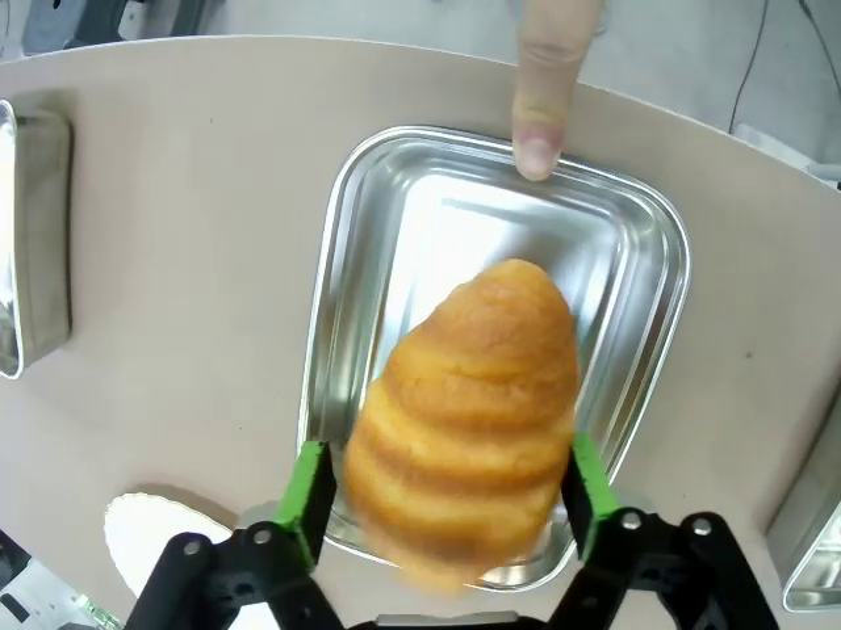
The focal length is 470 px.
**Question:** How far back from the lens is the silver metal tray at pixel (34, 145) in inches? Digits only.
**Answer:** 7.9

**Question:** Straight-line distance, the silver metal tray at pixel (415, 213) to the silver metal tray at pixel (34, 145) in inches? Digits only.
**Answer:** 9.3

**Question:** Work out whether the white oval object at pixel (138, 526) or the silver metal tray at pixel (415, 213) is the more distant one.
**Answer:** white oval object

